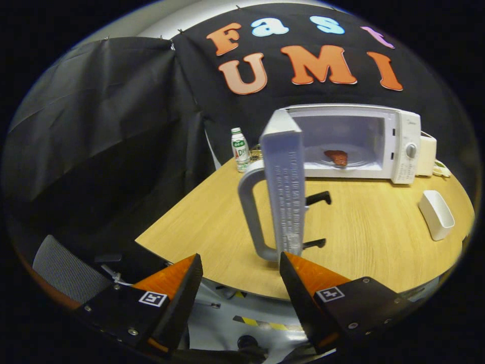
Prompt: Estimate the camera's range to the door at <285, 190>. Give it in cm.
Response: around 14.6 centimetres

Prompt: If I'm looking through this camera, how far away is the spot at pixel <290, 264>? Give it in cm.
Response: around 11.5 centimetres

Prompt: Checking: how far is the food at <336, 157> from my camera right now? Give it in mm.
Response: around 455 millimetres

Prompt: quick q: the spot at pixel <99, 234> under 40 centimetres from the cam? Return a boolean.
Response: false

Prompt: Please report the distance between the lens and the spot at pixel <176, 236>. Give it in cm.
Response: around 41.3 centimetres

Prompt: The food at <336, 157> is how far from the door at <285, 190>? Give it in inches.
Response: around 16.3 inches

